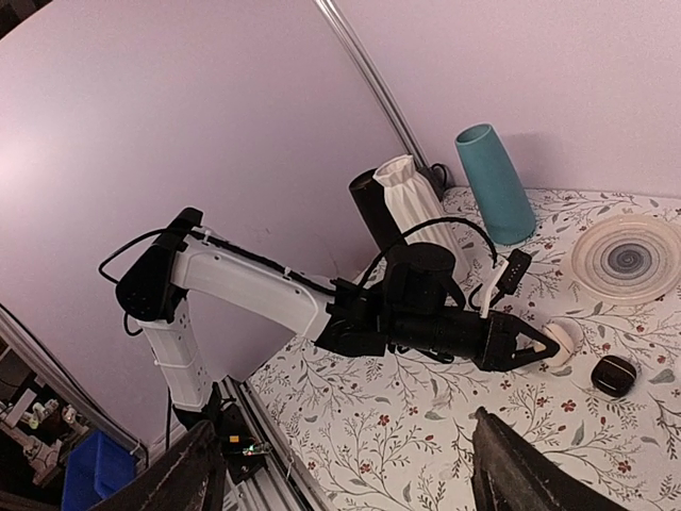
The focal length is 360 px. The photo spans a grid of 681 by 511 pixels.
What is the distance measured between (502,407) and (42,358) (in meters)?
0.856

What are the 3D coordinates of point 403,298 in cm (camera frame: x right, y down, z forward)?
(6.5, 4.8, 38.0)

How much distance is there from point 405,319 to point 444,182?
2.045 feet

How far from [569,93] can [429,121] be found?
38.1 cm

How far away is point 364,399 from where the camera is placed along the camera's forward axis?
20.96 inches

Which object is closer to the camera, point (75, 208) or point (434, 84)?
point (75, 208)

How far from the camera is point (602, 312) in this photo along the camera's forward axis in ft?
1.314

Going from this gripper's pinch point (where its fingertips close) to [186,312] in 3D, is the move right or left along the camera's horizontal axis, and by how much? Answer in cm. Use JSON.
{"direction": "left", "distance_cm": 20.2}

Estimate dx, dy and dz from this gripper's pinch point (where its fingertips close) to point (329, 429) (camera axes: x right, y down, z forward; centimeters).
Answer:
(-2.1, 21.9, 42.3)

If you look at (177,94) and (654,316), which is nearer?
(654,316)

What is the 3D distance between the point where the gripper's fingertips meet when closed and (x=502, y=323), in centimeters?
31.9

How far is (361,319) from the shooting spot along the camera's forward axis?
1.257 ft

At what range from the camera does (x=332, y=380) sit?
606mm

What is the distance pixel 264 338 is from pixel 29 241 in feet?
1.889

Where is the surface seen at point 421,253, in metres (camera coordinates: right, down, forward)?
(0.086, 0.000, 0.387)

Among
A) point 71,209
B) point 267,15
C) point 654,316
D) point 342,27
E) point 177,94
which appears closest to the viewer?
point 654,316

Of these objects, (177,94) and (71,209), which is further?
(177,94)

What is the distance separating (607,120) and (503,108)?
217 millimetres

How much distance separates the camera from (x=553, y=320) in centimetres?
44.5

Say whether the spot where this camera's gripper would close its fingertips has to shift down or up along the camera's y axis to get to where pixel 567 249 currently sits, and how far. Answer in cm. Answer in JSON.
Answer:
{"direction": "up", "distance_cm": 5.9}

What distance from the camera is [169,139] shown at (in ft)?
2.187

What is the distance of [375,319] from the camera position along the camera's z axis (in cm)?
39.4

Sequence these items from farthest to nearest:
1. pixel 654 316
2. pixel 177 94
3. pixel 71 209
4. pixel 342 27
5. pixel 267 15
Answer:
pixel 342 27 → pixel 267 15 → pixel 177 94 → pixel 71 209 → pixel 654 316

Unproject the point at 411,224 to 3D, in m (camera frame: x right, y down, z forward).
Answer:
(0.109, -0.047, 0.567)

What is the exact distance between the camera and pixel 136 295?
1.159 ft

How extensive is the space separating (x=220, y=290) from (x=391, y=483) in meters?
0.314

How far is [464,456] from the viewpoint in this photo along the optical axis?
0.370 m
